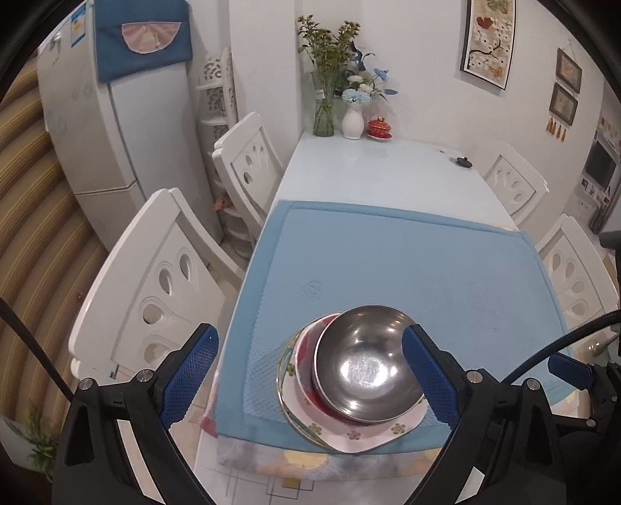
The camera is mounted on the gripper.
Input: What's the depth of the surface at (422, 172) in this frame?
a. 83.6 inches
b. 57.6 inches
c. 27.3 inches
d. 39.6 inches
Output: c.
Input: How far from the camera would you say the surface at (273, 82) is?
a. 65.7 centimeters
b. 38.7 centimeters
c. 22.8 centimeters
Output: a.
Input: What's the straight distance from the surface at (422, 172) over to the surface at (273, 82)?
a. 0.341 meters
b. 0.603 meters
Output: b.
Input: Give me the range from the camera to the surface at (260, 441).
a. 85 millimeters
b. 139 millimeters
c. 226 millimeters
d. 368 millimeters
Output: c.
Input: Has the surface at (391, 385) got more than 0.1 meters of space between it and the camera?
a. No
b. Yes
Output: b.
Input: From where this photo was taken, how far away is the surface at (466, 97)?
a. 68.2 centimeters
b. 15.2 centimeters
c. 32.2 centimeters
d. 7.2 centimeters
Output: a.
